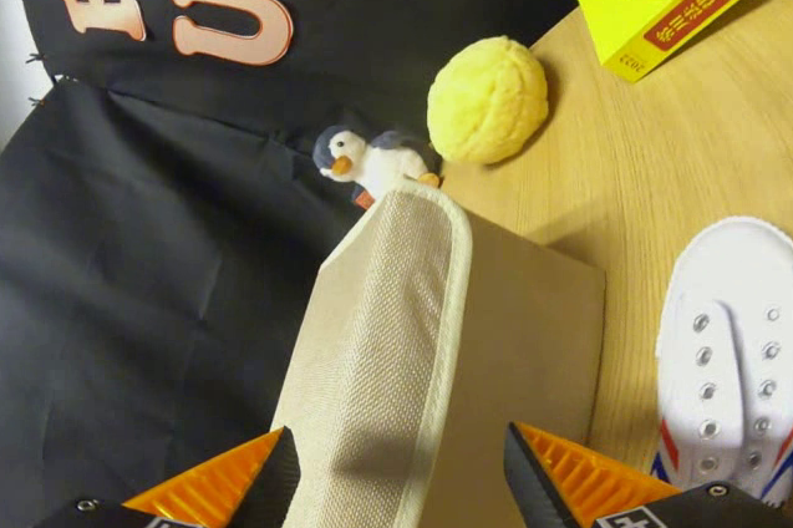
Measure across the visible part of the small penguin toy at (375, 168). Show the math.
True size: about 19.5 cm
Opposite edges: (315, 162), (435, 175)
Size in pixels = sqrt((435 - 315)^2 + (175 - 162)^2) = 121 px
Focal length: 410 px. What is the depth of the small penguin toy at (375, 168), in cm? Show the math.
Distance = focal length * true size / size in pixels = 410 * 19.5 / 121 = 66.1 cm
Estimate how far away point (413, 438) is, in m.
0.166
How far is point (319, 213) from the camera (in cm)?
107.5
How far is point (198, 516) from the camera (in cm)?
7.5
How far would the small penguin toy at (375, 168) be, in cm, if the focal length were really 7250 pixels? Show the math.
Distance = focal length * true size / size in pixels = 7250 * 19.5 / 121 = 1168.4 cm
